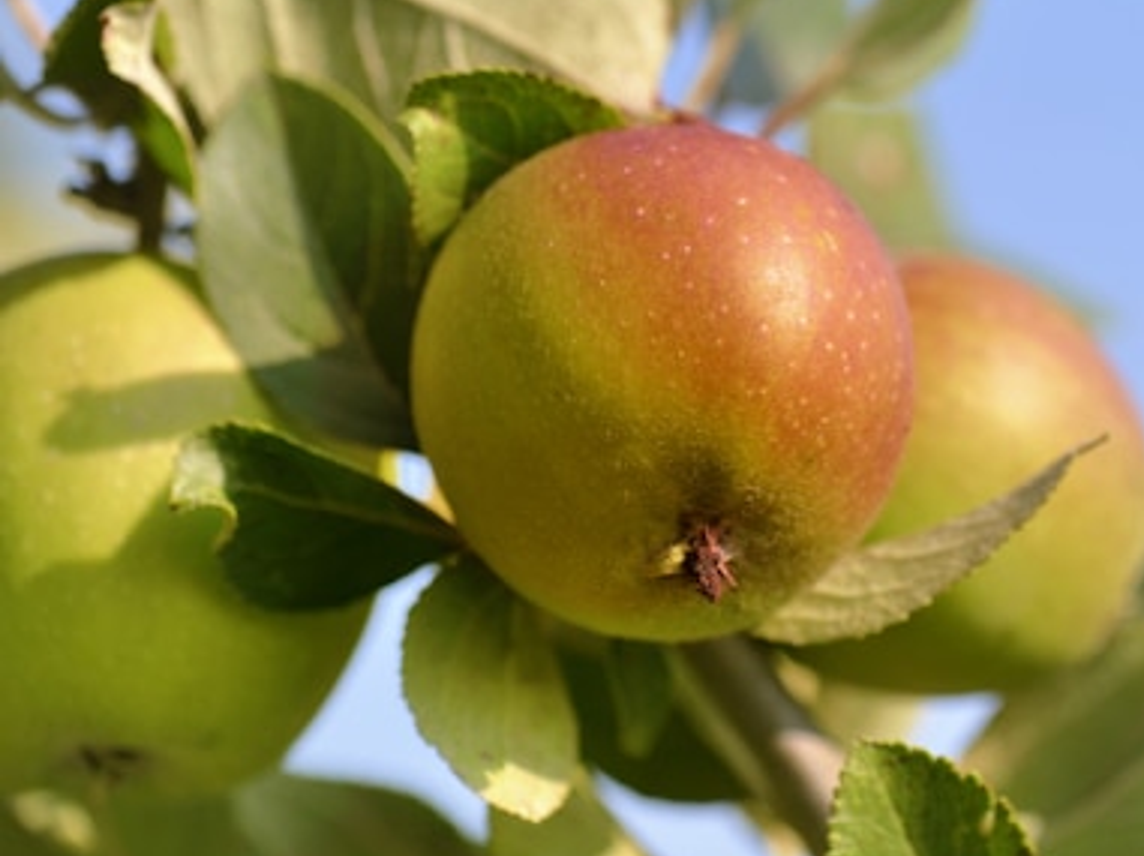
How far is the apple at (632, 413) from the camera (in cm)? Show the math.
Opposite edges: (662, 122), (662, 642)
Physical span ≈ 6.5 cm
Span in pixels = 642 − 122 = 520 px
Focal length ≈ 4950 px
Depth = focal length × physical span ÷ span in pixels = 4950 × 6.5 ÷ 520 = 61.9 cm
